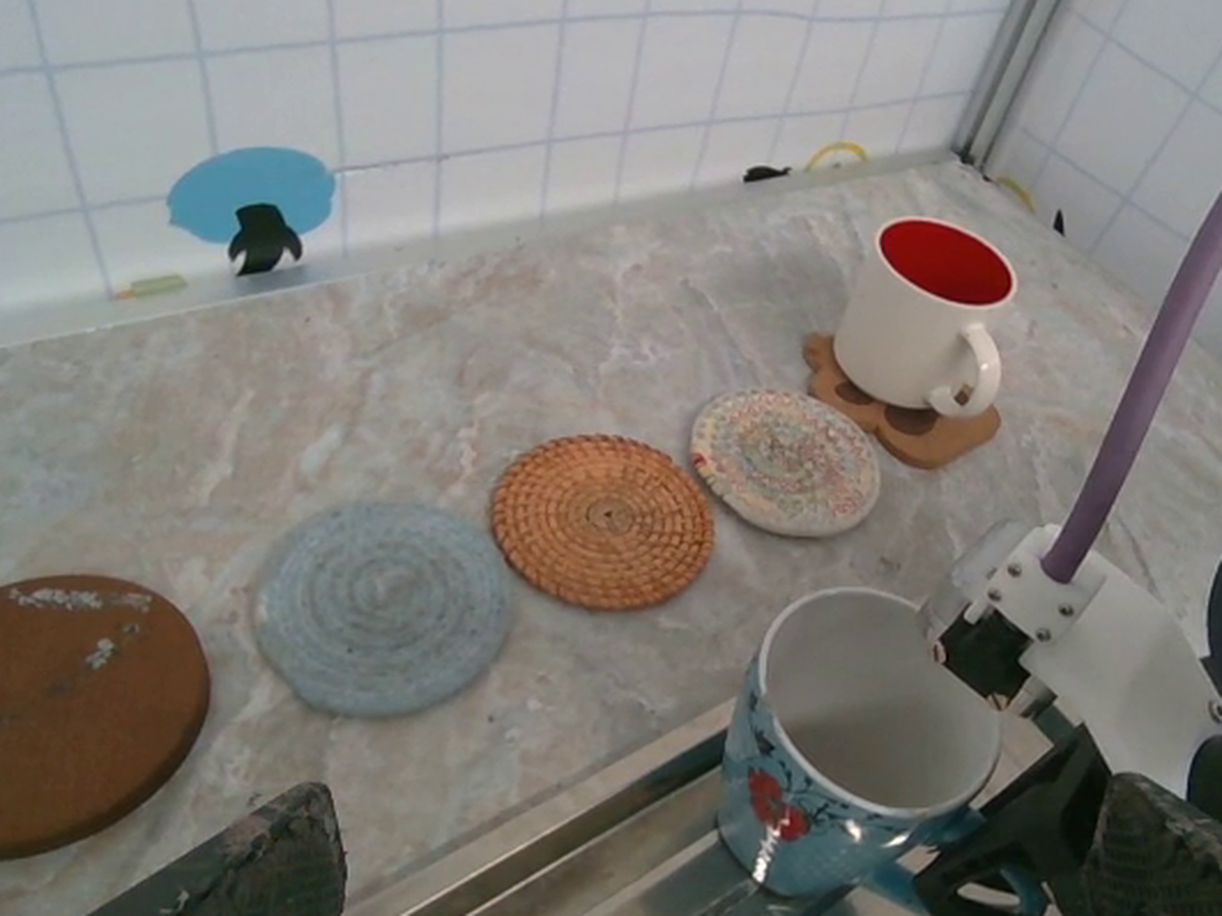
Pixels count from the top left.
Is more or less of the cup found on the photo's right half than on its left half?
More.
If you swept your eyes up from the bottom edge of the picture, which of the cup or the red-lined white mug would you come to first?
The cup.
Suppose the image were accidentally flipped left-to-right. On which side of centre would the cup then be, left or right?
Left.
